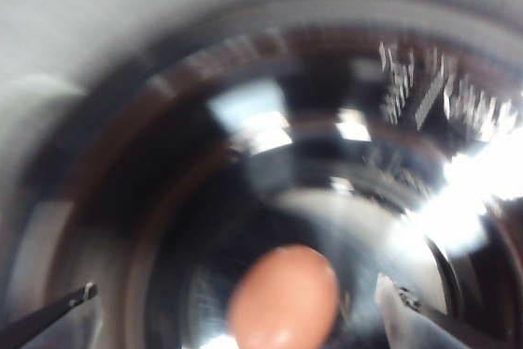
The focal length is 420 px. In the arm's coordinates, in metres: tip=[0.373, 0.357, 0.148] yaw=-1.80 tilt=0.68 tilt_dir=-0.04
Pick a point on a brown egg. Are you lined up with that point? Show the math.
Brown egg: at (284, 304)
Where the gripper would land, going straight down: (256, 306)
Gap right in the picture ≈ 0.011 m
Gap up in the picture ≈ 0.001 m
Picture right, in the arm's axes = (cos(yaw), sin(yaw)) = (cos(-1.80), sin(-1.80)) = (-0.227, -0.974)
Picture up, in the arm's axes = (-sin(yaw), cos(yaw)) = (0.974, -0.227)
Move = gap right · picture right + gap up · picture up = 0.011 · (-0.227, -0.974) + 0.001 · (0.974, -0.227) = (-0.002, -0.011) m
Target = tip + move = (0.373, 0.357) + (-0.002, -0.011) = (0.371, 0.346) m
Length of the move = √((-0.002)² + (-0.011)²) = 0.011 m
Lined up (within 0.02 m)? 0.011 < 0.02, so yes
